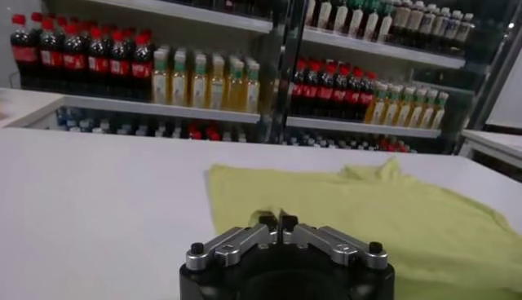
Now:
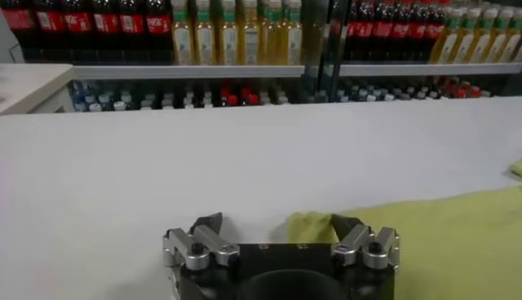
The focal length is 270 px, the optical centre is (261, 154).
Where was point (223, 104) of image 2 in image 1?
[190, 138]
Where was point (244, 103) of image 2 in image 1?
[208, 139]
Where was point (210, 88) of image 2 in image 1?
[181, 125]
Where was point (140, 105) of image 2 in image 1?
[116, 133]
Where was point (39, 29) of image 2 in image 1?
[40, 63]
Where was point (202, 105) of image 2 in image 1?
[171, 138]
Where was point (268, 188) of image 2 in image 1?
[185, 188]
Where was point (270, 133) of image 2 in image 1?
[201, 158]
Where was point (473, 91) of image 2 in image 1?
[401, 149]
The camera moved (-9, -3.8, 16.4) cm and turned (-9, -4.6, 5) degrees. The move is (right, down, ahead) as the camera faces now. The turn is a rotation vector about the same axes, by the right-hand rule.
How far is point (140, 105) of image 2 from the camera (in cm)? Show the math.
In image 1: (116, 133)
Lens distortion: small
With the camera's turn undone = (116, 133) rotated by (9, 4.6, -5) degrees = (137, 103)
Shift in x = 137 - 140 = -3 px, too small to triangulate
Depth ≈ 96.8 cm
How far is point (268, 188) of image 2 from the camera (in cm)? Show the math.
In image 1: (185, 188)
Lens distortion: small
With the camera's turn undone = (185, 188) rotated by (9, 4.6, -5) degrees = (210, 151)
Shift in x = 210 - 268 = -58 px
Pixels from centre = 210 - 261 = -51 px
Depth = (focal length * move right - pixels from centre * move ahead) / shift = (270 * (-9) - (-51) * 16.4) / (-58) = (-2430 - (-836.4)) / (-58) = -1593.6 / (-58) = 27.5 cm
